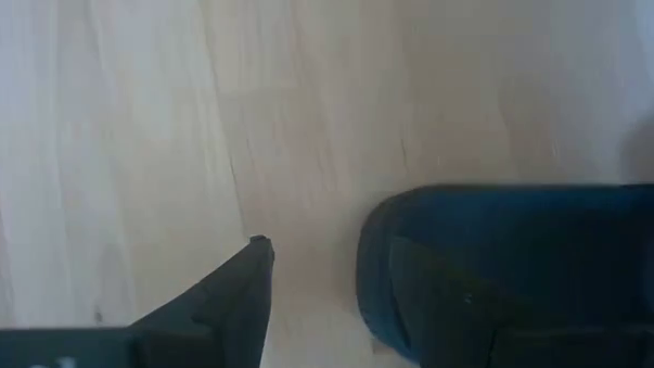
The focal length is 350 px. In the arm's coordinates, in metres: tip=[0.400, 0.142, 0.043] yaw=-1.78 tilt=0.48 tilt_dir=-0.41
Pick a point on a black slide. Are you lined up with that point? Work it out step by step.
Black slide: pixel (377, 266)
Where the gripper would land: (314, 248)
Gap right in the picture ≈ 0.026 m
Gap up in the picture ≈ -0.008 m
Picture right, in the arm's axes = (cos(yaw), sin(yaw)) = (cos(-1.78), sin(-1.78)) = (-0.208, -0.978)
Picture up, in the arm's axes = (-sin(yaw), cos(yaw)) = (0.978, -0.208)
Move = gap right × picture right + gap up × picture up = 0.026 × (-0.208, -0.978) + (-0.008) × (0.978, -0.208) = (-0.013, -0.024) m
Target = tip + move = (0.400, 0.142) + (-0.013, -0.024) = (0.387, 0.118) m
Length of the move = √((-0.013)² + (-0.024)²) = 0.027 m
Lined up (within 0.02 m)? 0.027 ≥ 0.02, so no
